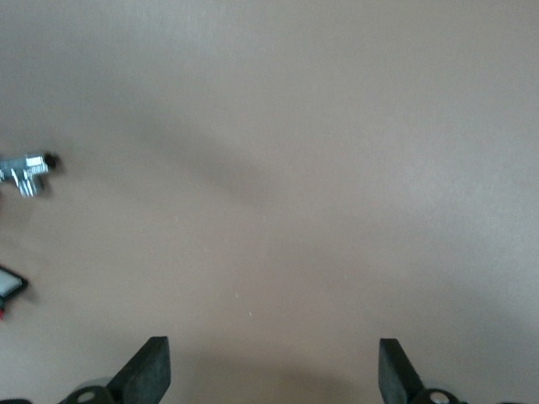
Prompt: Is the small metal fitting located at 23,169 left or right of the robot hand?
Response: left

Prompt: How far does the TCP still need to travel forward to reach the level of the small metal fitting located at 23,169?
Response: 17.1 cm

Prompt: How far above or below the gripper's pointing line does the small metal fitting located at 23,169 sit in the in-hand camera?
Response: 9.8 cm up

